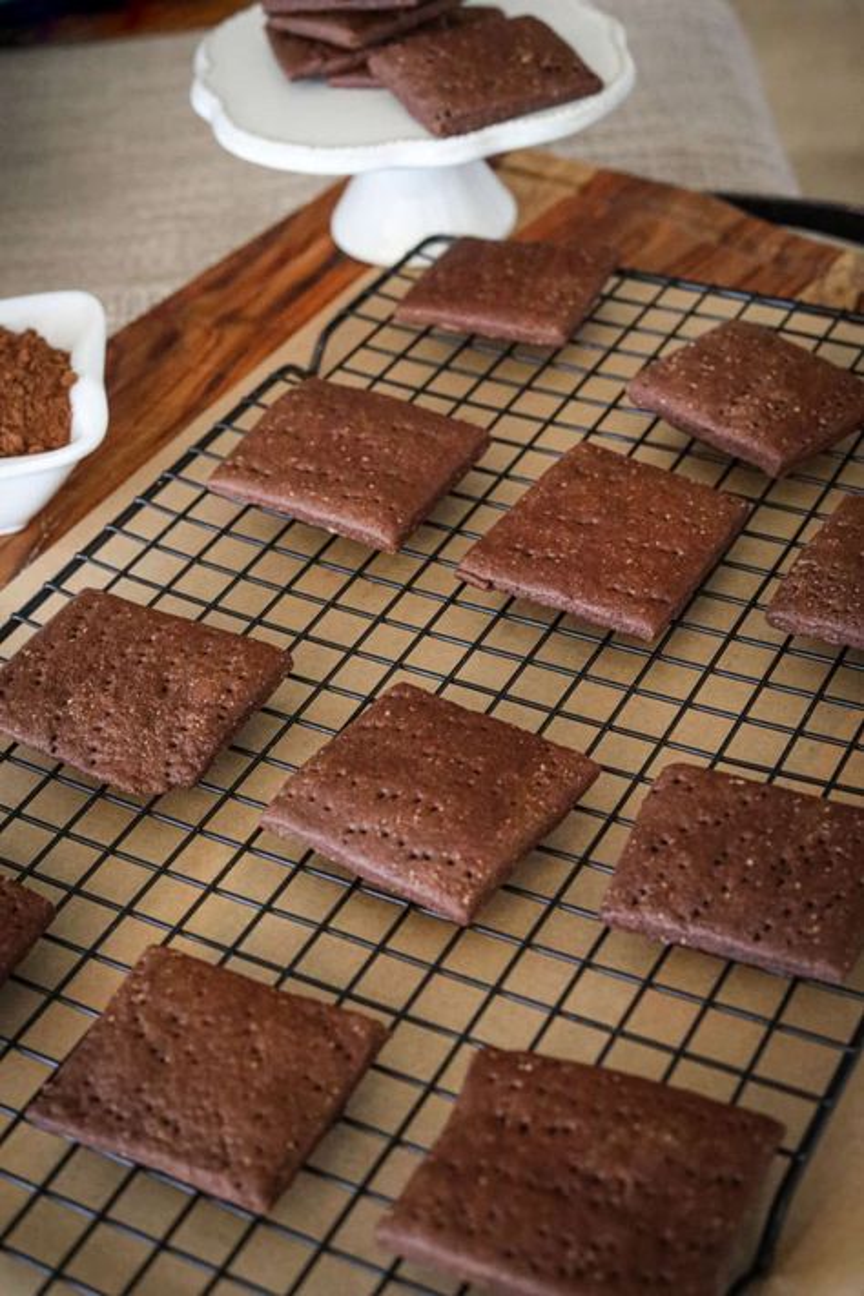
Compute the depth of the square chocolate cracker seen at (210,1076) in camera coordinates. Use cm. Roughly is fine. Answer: 64 cm
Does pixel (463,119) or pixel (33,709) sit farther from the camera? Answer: pixel (463,119)
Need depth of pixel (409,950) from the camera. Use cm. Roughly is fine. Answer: 68 cm
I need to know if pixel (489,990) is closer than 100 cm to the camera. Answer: yep
